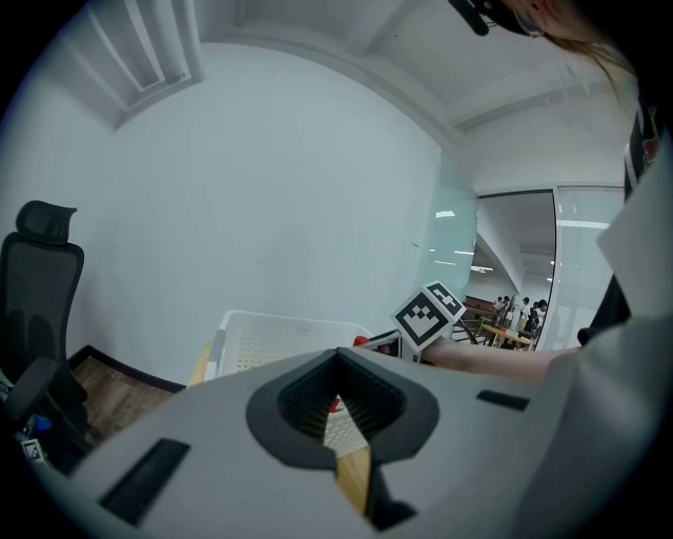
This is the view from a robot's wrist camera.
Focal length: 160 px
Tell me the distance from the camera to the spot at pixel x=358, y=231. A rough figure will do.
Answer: The scene depth at the spot at pixel x=358, y=231 is 0.95 metres.
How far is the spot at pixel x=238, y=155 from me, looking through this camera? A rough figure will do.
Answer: The depth of the spot at pixel x=238, y=155 is 0.62 metres.
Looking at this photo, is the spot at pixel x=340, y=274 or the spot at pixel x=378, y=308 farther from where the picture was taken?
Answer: Of the two, the spot at pixel x=340, y=274 and the spot at pixel x=378, y=308, the farther is the spot at pixel x=378, y=308.
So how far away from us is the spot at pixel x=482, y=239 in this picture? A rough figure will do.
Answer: The z-distance from the camera to the spot at pixel x=482, y=239 is 2.05 metres.
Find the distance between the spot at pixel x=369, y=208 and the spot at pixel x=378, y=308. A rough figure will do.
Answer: The 3D distance between the spot at pixel x=369, y=208 and the spot at pixel x=378, y=308 comes to 0.68 metres.
